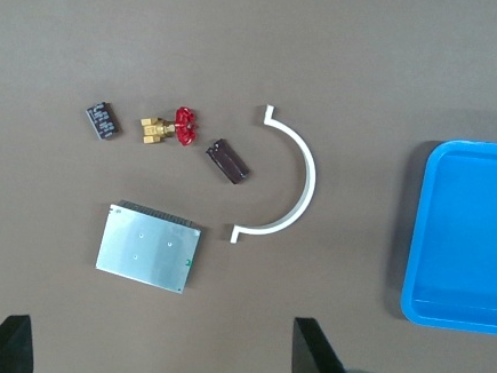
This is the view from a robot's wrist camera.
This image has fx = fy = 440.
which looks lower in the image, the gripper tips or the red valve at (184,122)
In the image, the gripper tips appear lower than the red valve at (184,122).

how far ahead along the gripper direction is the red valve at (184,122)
Around 0.434 metres to go.

